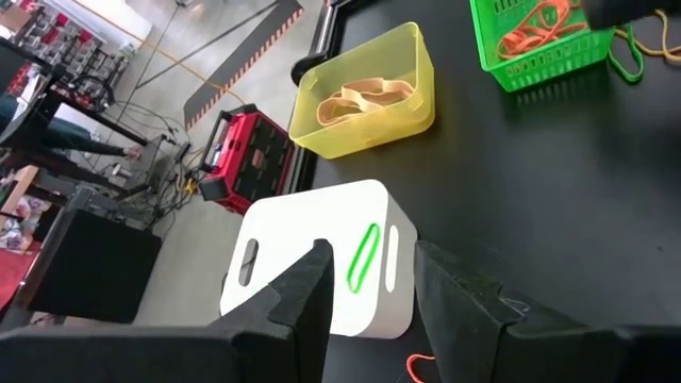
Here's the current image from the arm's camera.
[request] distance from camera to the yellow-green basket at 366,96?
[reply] 18.4 in
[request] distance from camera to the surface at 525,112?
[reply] 13.8 in
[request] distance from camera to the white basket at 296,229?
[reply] 16.9 in
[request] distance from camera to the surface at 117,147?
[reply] 121.3 in
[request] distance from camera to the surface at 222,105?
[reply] 112.3 in
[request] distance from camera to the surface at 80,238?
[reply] 79.8 in
